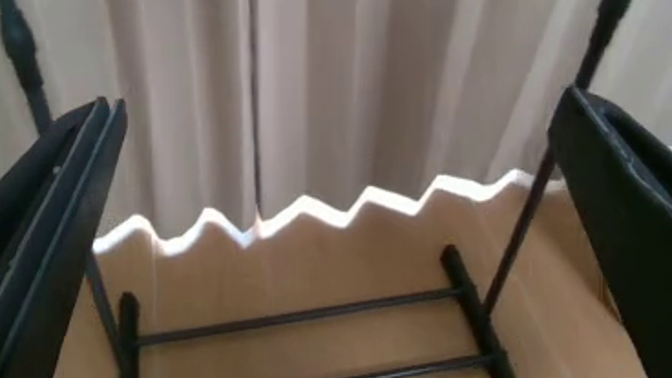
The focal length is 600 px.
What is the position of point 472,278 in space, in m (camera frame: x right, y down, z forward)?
(0.318, 0.209, 1.462)

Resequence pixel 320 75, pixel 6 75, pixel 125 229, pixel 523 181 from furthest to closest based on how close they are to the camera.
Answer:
pixel 523 181 > pixel 125 229 > pixel 320 75 > pixel 6 75

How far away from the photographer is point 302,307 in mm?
1379

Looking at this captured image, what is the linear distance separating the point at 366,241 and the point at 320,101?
404mm

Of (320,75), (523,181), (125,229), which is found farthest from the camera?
(523,181)

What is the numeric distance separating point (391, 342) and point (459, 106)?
0.574 metres

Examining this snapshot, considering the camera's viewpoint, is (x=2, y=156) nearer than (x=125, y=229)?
Yes

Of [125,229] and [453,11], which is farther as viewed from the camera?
[125,229]

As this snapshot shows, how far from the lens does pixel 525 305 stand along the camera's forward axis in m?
1.423

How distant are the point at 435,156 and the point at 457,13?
42.8cm

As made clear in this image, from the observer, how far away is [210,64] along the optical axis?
3.742ft

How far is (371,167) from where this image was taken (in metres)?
1.527

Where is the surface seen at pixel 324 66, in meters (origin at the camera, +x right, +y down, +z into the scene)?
(-0.027, -0.255, 1.226)

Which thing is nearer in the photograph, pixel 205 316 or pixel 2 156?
pixel 2 156

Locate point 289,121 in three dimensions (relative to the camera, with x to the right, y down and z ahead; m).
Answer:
(-0.104, -0.150, 1.301)

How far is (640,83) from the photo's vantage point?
4.874 ft

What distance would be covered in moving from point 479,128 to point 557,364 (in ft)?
1.836

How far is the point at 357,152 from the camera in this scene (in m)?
1.418

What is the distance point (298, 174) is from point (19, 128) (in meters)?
0.631

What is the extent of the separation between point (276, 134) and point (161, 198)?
0.970 ft

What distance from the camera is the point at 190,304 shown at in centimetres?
135.9

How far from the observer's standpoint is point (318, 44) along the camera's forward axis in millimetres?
1185

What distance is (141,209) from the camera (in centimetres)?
138.1
